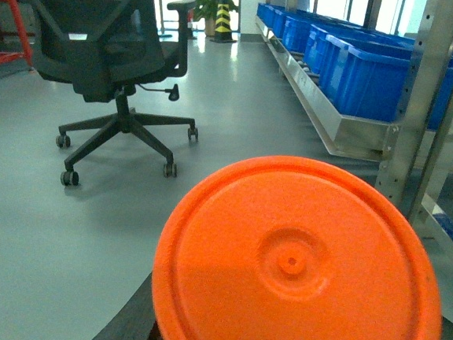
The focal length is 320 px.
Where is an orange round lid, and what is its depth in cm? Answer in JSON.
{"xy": [284, 259], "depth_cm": 6.6}
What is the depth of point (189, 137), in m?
1.559
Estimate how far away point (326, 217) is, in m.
0.066
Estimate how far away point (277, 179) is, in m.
0.067
